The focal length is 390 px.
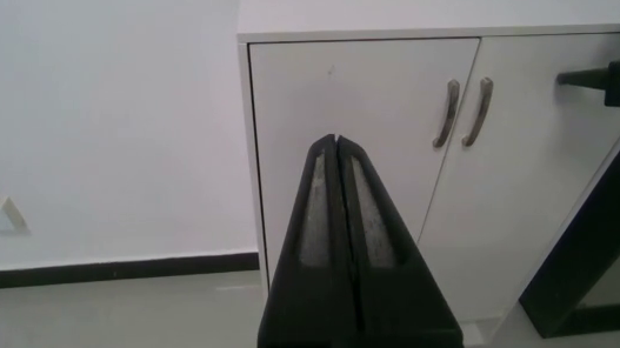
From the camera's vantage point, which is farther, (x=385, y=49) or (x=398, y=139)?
(x=398, y=139)

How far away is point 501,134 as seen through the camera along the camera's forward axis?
474 millimetres

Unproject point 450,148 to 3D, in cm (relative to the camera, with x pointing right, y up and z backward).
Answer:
(17.4, 3.2, -48.1)

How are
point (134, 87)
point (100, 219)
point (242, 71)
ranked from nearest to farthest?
point (242, 71), point (134, 87), point (100, 219)

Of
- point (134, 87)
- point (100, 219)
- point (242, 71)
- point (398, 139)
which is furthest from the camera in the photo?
point (100, 219)

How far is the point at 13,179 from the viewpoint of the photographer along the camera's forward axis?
0.74m

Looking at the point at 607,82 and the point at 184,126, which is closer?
the point at 607,82

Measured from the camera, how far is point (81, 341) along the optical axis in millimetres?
868

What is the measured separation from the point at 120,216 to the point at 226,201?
0.768ft

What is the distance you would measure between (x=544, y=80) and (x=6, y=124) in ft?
2.73

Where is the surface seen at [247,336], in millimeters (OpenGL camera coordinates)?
(-143, -372, -883)

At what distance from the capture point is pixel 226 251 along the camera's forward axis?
3.125 feet

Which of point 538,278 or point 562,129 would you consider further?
point 538,278

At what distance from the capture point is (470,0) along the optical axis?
444 millimetres

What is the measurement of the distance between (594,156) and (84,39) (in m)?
0.76

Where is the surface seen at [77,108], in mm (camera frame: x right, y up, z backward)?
(-407, 114, -662)

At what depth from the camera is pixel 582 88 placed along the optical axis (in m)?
0.44

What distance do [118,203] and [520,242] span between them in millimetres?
775

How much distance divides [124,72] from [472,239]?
627 millimetres

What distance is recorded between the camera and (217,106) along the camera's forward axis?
0.69 metres

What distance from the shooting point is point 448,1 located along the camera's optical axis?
43.8 cm

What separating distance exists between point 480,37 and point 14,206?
2.970 ft

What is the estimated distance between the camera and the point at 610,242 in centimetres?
68.0
